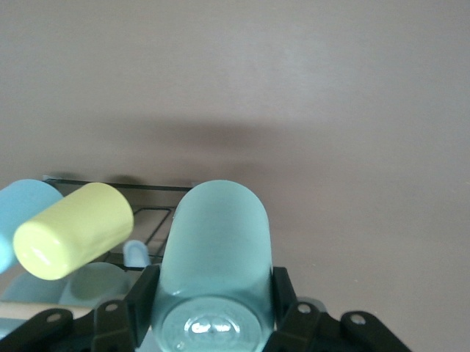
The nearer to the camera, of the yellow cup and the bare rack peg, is the yellow cup.
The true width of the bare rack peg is 3.0 centimeters.
